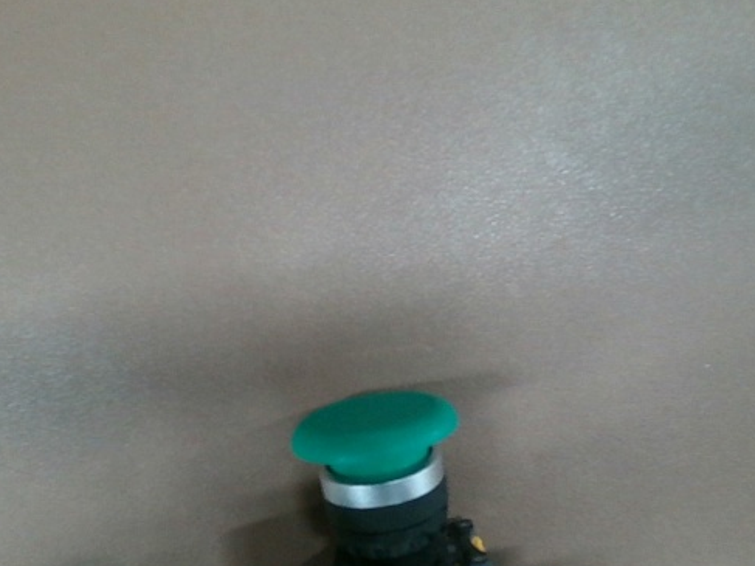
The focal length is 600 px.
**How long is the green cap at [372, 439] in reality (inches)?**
1.5 in

